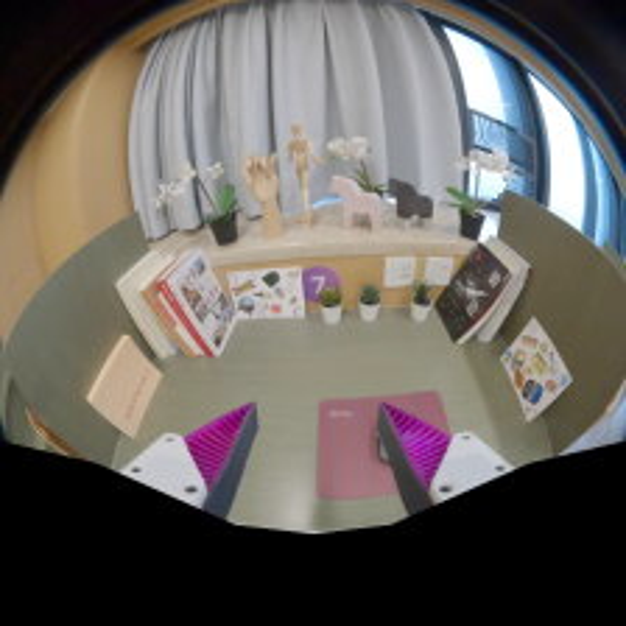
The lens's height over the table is 45cm.
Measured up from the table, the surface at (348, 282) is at 9cm.
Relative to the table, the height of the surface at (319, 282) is 10cm.
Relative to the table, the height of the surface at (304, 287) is 9cm.
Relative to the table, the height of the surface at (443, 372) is 0cm.
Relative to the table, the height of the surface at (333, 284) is 9cm.
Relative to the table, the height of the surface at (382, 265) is 14cm.
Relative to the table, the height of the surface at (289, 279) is 12cm.
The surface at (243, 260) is 18cm above the table.
